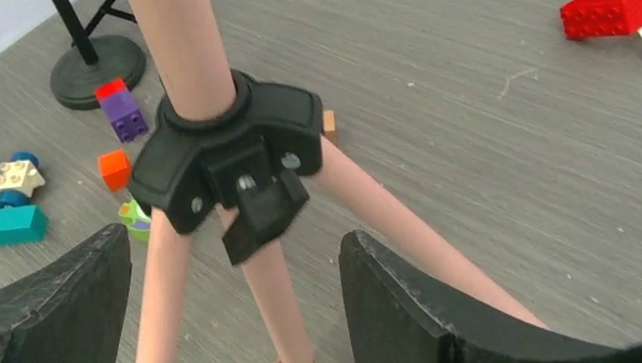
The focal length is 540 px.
Which lies at the greater depth: the spot at pixel column 593, row 39 or the spot at pixel column 172, row 66? Answer: The spot at pixel column 593, row 39
distance camera the spot at pixel column 145, row 225
(Unit: centimeters) Answer: 44.4 centimetres
Depth of the spot at pixel column 580, row 328 from the viewer? (Unit: centimeters) Answer: 38.8 centimetres
Which lies at the greater depth: the spot at pixel column 159, row 230 or the spot at pixel column 49, row 149? Answer: The spot at pixel column 49, row 149
From the camera, how far is the spot at pixel column 419, row 89? (Unit: centimeters) Answer: 53.5 centimetres
How distant is the spot at pixel column 419, row 89 from the spot at pixel column 49, row 149? (Unit: centimeters) Answer: 38.1 centimetres
